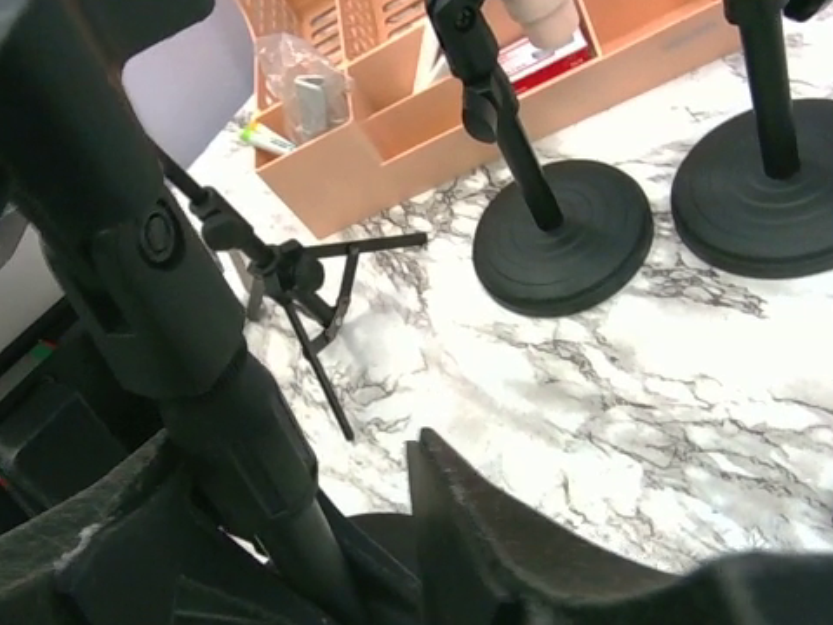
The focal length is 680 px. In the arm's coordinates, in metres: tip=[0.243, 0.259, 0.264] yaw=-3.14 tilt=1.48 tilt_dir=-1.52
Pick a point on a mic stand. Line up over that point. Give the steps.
Mic stand: pixel (286, 270)
Going straight down, the gripper lands at: (309, 444)
Offset right in the picture: about -0.117 m
Offset up in the picture: about 0.218 m
Picture right, in the arm's axes = (cos(yaw), sin(yaw)) = (cos(-3.14), sin(-3.14)) = (-1.000, -0.002)
Picture up, in the arm's axes = (-sin(yaw), cos(yaw)) = (0.002, -1.000)
Move = offset right * picture right + offset up * picture up = -0.117 * (-1.000, -0.002) + 0.218 * (0.002, -1.000) = (0.117, -0.218) m
Goal = tip + move = (0.243, 0.259) + (0.117, -0.218) = (0.360, 0.041) m
Distance to move = sqrt(0.117^2 + (-0.218)^2) = 0.247 m
Lined up before the move (within 0.02 m)? 0.247 >= 0.02, so no
